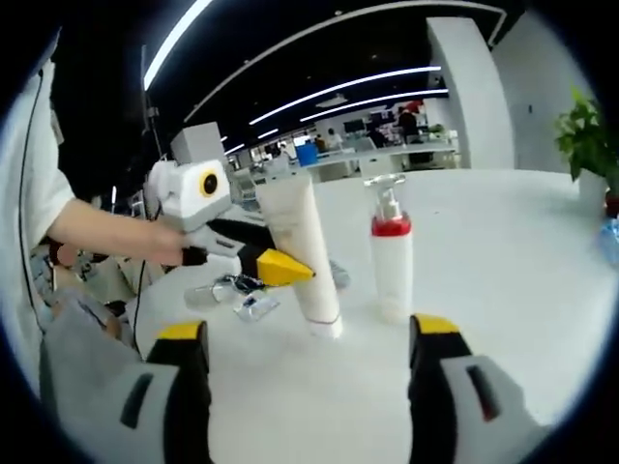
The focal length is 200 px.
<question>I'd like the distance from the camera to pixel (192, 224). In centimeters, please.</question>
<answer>approximately 18.2 cm</answer>
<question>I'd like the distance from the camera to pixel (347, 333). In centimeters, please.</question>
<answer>approximately 21.9 cm</answer>
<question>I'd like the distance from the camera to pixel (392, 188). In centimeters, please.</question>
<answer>approximately 16.1 cm</answer>
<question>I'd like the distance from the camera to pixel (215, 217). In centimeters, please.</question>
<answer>approximately 21.0 cm</answer>
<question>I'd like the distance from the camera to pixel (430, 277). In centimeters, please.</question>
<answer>approximately 25.4 cm</answer>
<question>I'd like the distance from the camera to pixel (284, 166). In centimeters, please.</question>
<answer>approximately 316.3 cm</answer>
